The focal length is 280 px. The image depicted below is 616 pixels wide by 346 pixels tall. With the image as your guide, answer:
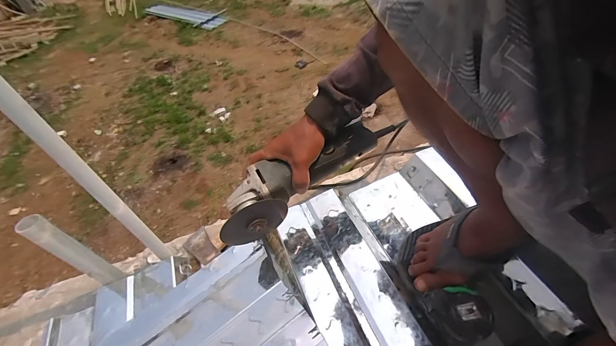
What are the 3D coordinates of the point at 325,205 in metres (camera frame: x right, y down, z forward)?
(0.034, 0.065, 0.557)

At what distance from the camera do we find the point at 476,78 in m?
0.201

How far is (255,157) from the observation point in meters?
0.437

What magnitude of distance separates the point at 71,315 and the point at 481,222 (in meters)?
0.749

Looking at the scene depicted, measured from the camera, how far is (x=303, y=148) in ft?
1.321

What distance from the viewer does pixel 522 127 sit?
199 mm

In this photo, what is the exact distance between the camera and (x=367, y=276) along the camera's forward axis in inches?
18.20

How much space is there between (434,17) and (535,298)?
1.533 feet

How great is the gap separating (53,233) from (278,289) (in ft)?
1.107

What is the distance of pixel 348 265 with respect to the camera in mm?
480

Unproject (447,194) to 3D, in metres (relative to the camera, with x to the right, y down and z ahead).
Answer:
(0.274, 0.043, 0.546)

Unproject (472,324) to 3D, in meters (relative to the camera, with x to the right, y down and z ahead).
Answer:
(0.238, 0.220, 0.402)

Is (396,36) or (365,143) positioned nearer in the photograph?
(396,36)

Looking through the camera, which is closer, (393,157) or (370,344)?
(370,344)

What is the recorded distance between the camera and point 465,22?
0.602 ft

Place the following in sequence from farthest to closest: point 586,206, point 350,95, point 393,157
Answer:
point 393,157
point 350,95
point 586,206

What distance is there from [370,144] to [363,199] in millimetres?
181

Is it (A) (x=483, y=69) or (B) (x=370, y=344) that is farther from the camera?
(B) (x=370, y=344)

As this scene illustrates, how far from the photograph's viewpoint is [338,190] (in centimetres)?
62.6

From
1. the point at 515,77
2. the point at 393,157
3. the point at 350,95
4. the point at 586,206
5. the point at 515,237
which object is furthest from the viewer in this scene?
the point at 393,157

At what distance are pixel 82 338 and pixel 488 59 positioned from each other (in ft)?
2.339

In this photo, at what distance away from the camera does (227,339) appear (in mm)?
384

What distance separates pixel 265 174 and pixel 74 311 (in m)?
0.469
